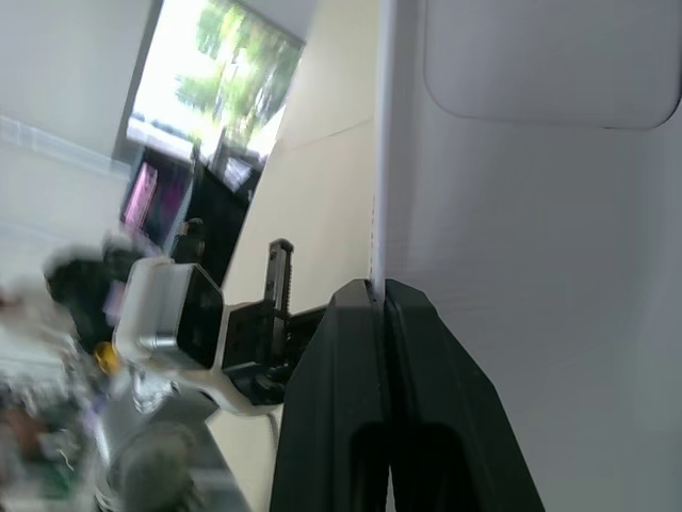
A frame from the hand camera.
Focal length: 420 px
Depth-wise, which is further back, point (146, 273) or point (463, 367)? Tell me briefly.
The more distant is point (146, 273).
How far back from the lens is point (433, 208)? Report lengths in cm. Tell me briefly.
10.8 centimetres.
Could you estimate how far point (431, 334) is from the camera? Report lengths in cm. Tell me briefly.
Roughly 7.0 centimetres from the viewpoint.
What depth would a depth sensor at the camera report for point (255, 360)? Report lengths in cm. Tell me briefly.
Estimated at 19.9 centimetres.
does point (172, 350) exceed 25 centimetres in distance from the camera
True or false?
False
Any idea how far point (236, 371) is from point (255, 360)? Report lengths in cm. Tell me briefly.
I get 1.4 centimetres.
